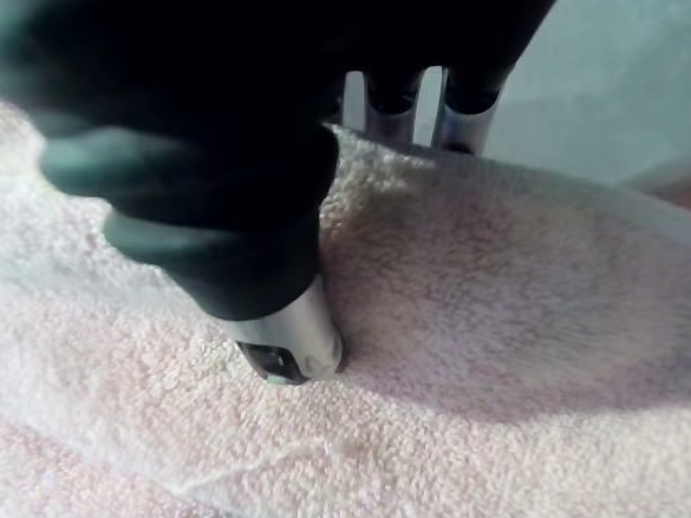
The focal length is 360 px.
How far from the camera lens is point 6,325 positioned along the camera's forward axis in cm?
12.2

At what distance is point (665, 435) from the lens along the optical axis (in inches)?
4.98

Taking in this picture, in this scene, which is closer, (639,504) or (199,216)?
(199,216)

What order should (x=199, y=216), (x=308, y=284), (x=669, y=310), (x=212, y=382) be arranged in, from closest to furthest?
1. (x=199, y=216)
2. (x=308, y=284)
3. (x=212, y=382)
4. (x=669, y=310)

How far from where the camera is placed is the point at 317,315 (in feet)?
0.277

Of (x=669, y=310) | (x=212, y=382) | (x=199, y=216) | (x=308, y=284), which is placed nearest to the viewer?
(x=199, y=216)

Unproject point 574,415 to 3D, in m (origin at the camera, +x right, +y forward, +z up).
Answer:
(0.079, 0.128, -0.055)

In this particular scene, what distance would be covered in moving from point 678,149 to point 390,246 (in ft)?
0.438

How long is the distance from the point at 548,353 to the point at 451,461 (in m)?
0.050

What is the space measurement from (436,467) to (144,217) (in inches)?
4.57

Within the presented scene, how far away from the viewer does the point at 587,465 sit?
0.409 ft

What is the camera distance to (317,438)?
4.44 inches

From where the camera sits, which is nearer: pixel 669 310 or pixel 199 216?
pixel 199 216

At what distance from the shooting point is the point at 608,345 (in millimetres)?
130

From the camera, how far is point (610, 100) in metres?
0.148

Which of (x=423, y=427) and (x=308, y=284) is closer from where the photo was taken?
(x=308, y=284)

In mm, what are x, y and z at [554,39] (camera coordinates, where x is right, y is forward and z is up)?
(77, 139, 82)

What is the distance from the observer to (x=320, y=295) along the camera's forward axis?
85 millimetres

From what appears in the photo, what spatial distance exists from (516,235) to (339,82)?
0.306ft

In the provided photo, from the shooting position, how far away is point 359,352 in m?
0.118

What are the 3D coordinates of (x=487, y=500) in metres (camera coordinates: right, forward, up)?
(0.046, 0.118, -0.080)

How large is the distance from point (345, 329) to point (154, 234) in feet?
0.246

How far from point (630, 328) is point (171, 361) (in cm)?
15.8
